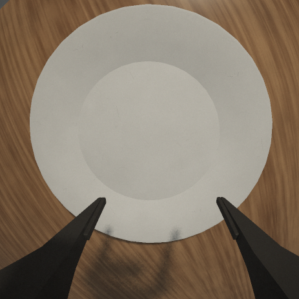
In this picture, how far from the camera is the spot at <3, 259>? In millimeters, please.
299
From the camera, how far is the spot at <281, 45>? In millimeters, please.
150
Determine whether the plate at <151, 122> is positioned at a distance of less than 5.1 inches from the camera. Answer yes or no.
no
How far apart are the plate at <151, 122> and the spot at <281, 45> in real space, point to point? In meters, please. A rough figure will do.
0.18
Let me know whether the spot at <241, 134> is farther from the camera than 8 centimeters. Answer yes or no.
yes
